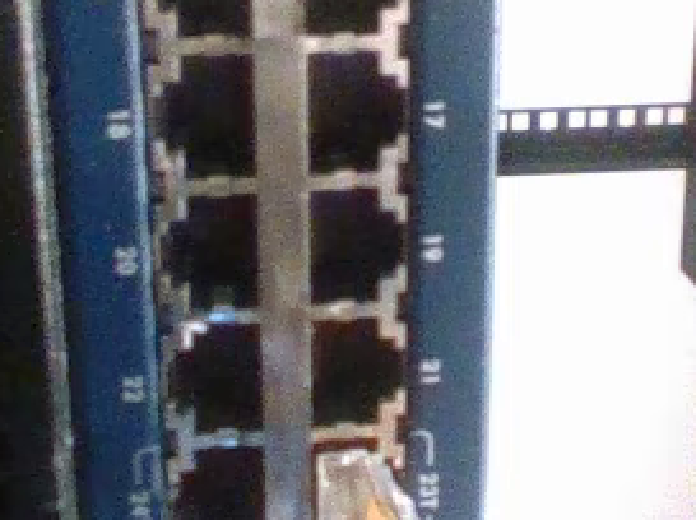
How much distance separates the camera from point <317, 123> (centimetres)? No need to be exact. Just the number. 16
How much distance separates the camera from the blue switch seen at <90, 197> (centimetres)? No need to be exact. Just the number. 15
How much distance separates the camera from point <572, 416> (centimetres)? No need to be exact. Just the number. 368
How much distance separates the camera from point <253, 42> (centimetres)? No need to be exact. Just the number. 15
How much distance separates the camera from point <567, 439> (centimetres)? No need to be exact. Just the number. 371
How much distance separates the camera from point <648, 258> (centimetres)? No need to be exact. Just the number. 352
